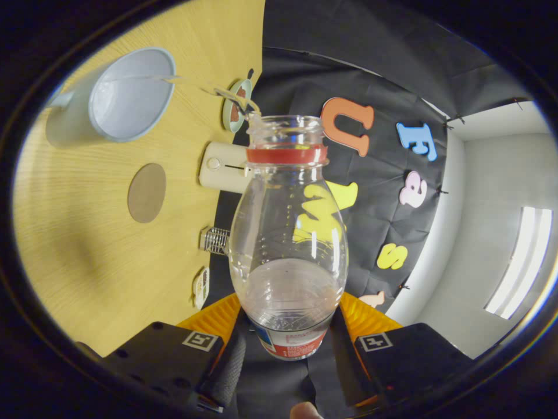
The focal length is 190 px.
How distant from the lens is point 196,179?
0.450 metres

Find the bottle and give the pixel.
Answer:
(289, 244)

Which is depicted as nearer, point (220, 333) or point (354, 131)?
point (220, 333)

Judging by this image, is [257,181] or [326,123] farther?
[326,123]

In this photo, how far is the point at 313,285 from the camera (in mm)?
84

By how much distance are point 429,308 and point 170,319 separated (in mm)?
2156

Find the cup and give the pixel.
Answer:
(128,96)

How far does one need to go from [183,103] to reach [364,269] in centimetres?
120.6

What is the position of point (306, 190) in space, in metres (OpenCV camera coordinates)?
(0.012, -0.010, 0.081)

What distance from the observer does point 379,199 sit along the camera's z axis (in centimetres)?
95.7

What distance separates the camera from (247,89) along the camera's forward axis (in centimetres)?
56.7

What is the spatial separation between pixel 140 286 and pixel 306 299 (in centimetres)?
32.2

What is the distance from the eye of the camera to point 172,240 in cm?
37.4

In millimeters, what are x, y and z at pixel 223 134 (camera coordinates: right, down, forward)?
(-176, -271, 540)

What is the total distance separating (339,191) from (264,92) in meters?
0.667

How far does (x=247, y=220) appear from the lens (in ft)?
0.283

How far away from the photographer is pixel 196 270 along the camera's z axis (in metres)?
0.529

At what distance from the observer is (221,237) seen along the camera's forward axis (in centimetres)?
57.2
